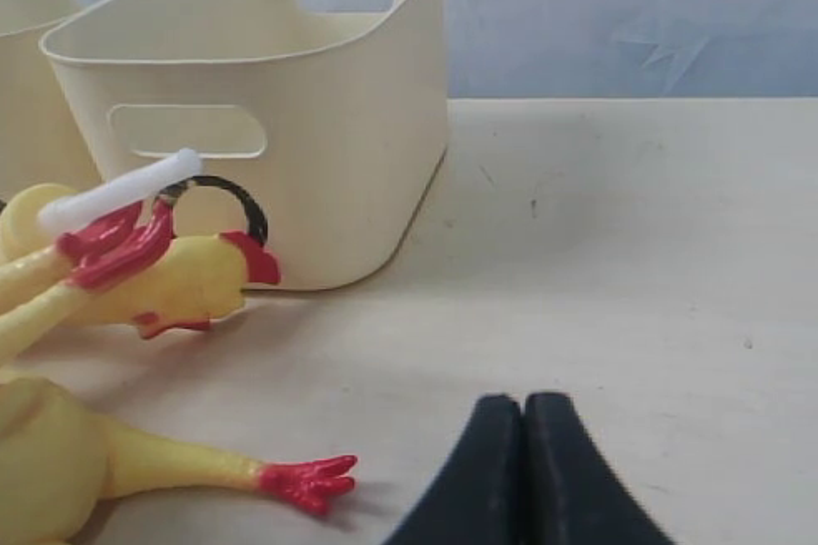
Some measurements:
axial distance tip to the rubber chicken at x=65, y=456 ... 16 cm
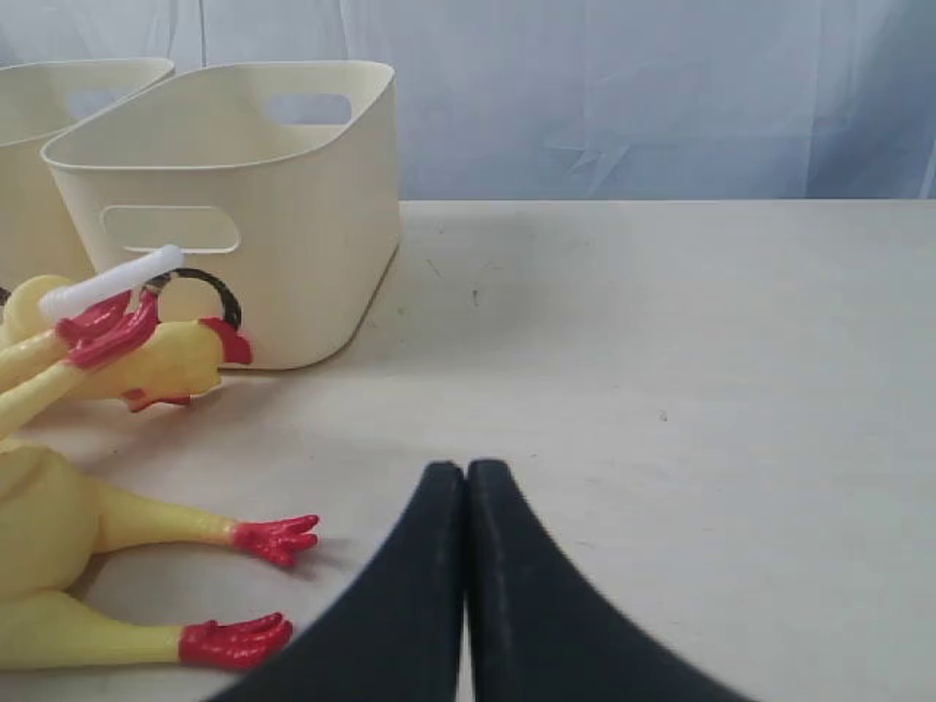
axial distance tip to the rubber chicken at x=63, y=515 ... 16 cm
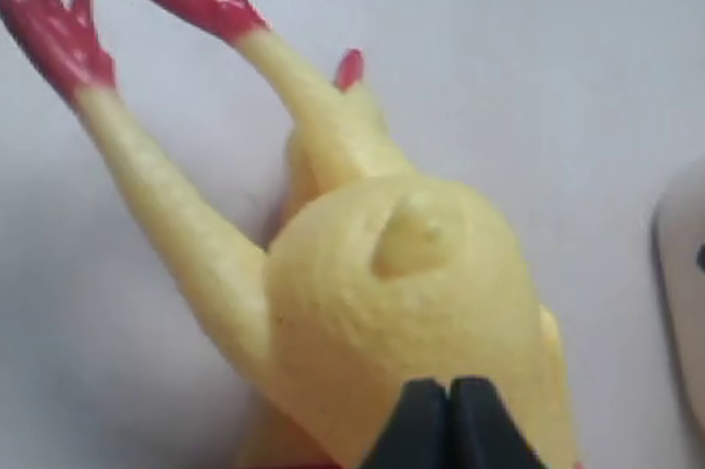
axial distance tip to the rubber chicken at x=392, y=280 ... 7 cm
